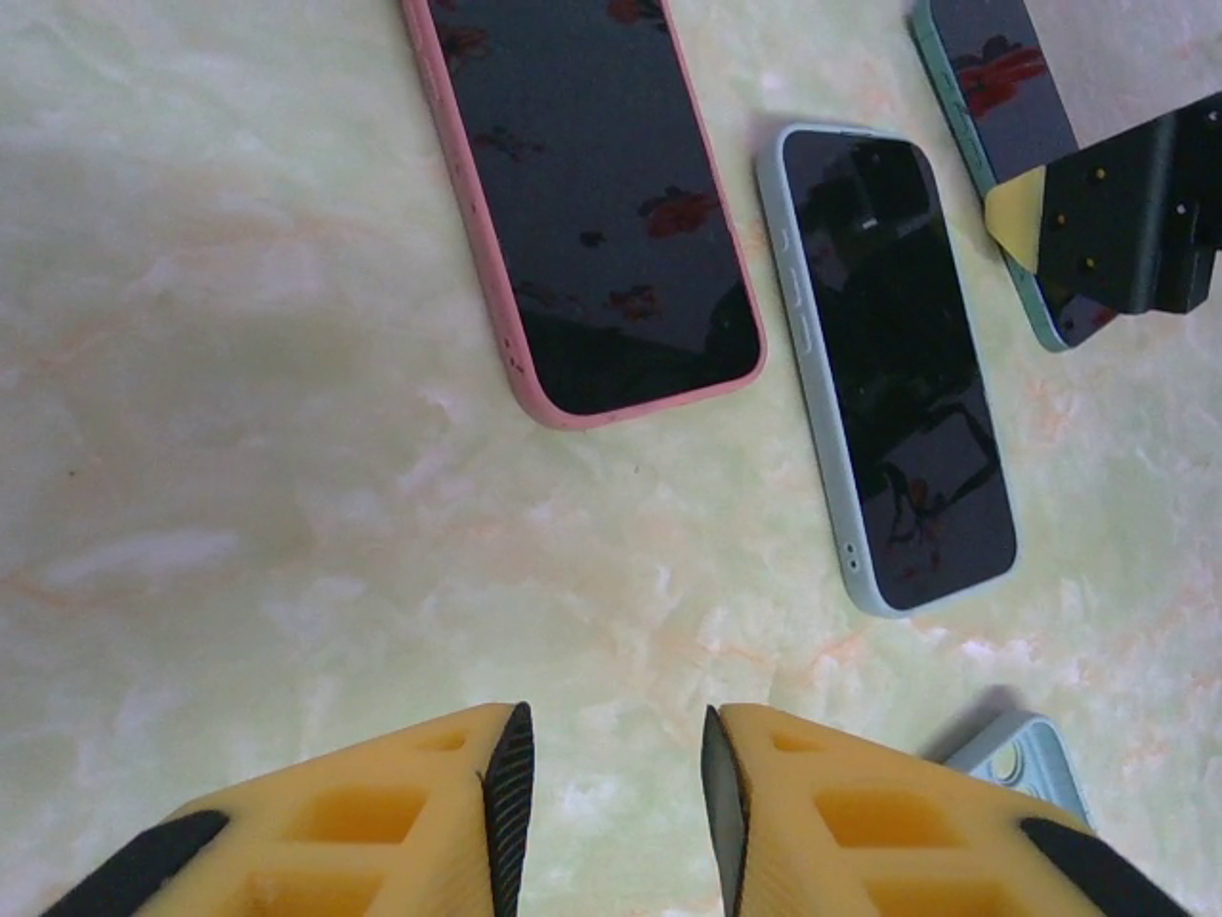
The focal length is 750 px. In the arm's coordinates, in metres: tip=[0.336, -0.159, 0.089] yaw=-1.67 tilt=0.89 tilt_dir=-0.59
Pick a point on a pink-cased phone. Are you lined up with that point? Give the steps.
Pink-cased phone: at (745, 362)
Going straight down, the gripper lands at: (441, 672)
Gap right in the image ≈ 0.073 m
Gap up in the image ≈ 0.081 m
Image right, in the arm's axes = (cos(yaw), sin(yaw)) = (cos(-1.67), sin(-1.67)) = (-0.099, -0.995)
Image up, in the arm's axes = (-sin(yaw), cos(yaw)) = (0.995, -0.099)
Move = gap right * image right + gap up * image up = 0.073 * (-0.099, -0.995) + 0.081 * (0.995, -0.099) = (0.073, -0.081) m
New position = tip + move = (0.336, -0.159) + (0.073, -0.081) = (0.409, -0.240) m
Length of the move = sqrt(0.073^2 + (-0.081)^2) = 0.109 m
Lined up (within 0.02 m)? 0.109 >= 0.02, so no
